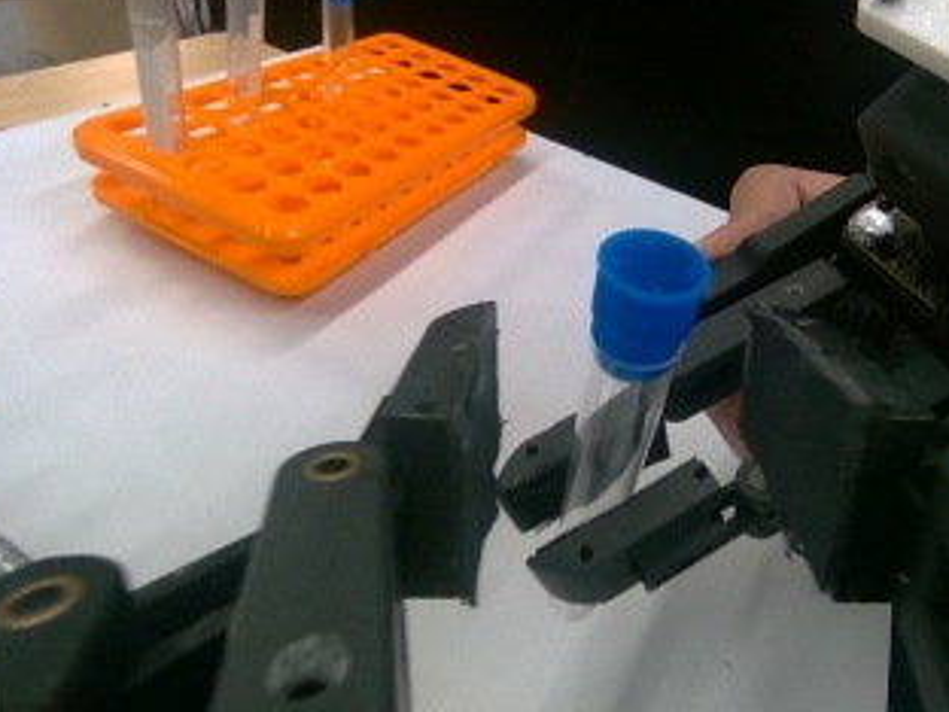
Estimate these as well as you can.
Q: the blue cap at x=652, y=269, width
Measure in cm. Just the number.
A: 1.5
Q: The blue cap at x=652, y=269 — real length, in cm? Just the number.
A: 2.4
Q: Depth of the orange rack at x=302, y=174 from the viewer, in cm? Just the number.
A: 30.1
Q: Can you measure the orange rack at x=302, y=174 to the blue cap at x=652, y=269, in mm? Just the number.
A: 246
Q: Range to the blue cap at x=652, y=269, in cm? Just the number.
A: 10.3
